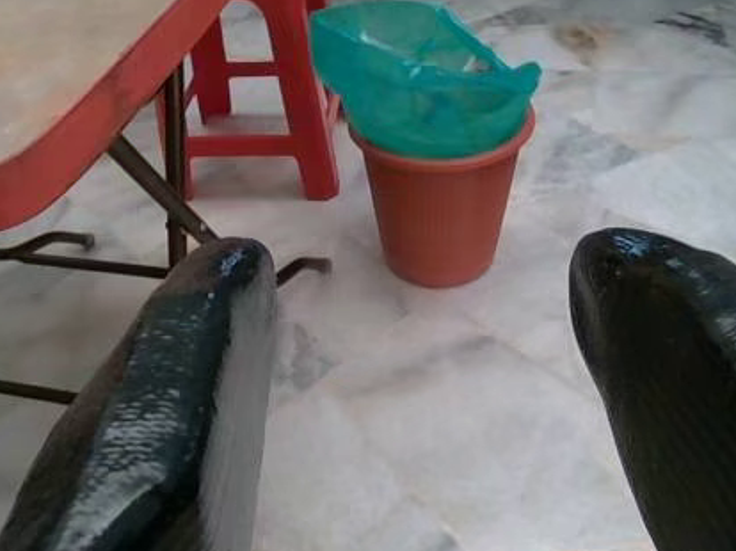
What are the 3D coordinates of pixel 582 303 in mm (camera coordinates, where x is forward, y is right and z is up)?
(98, 29, -4)

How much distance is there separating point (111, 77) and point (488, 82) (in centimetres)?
75.0

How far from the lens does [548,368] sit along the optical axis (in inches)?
39.17

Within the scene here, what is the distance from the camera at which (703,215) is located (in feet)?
3.971

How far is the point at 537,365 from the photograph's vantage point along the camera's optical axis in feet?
3.284

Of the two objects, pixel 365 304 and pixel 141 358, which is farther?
pixel 365 304

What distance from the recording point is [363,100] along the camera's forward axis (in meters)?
0.949

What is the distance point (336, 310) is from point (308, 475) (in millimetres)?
287

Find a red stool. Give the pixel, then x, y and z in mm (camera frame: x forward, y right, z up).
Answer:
(288, 18), at (1088, -118, 380)

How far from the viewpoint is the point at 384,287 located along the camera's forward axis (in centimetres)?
113.3

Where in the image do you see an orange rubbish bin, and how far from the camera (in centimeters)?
[441, 164], 92.6 centimeters

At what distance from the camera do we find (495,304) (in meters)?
1.092

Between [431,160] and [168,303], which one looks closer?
[168,303]

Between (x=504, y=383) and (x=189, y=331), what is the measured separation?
948 mm

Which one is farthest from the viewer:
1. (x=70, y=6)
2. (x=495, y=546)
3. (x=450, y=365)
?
(x=450, y=365)

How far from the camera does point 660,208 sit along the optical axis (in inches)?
48.53

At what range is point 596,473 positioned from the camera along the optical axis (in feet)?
2.876

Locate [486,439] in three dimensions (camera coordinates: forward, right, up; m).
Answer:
(0.919, 0.151, -0.210)

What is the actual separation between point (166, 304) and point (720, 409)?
0.052 metres
